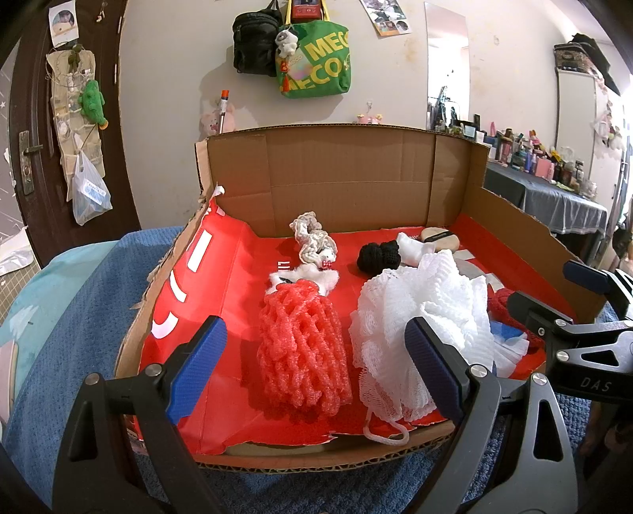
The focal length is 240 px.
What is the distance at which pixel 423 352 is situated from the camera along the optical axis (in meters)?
0.09

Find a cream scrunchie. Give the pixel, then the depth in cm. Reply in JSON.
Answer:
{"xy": [313, 241], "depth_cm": 24.2}

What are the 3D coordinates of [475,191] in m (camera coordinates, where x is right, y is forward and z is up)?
(0.232, 0.287, 0.088)

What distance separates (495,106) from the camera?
1.01 meters

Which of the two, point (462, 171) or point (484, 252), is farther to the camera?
point (462, 171)

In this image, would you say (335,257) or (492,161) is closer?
(335,257)

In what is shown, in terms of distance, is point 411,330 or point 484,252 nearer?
point 411,330

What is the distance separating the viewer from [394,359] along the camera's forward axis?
0.357 feet

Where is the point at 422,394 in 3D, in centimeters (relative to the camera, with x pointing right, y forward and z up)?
(5.2, 9.5, -6.9)

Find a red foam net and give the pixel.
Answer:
(303,352)

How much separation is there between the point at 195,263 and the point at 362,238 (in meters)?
0.20

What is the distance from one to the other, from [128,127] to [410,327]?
160.8 cm

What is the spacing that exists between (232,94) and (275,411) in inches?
50.45

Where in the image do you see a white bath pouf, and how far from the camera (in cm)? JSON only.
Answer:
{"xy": [425, 312], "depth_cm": 11.2}

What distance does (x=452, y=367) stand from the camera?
6.7 centimetres

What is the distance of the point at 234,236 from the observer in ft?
0.86

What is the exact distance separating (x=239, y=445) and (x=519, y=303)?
0.19 metres

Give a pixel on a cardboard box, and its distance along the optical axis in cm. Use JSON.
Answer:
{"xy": [348, 182], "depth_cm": 28.7}

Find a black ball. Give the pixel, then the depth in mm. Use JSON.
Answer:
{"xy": [378, 255], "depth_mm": 223}

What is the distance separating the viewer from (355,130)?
25.3cm

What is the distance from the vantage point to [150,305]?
0.390 ft

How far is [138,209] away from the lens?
1249mm
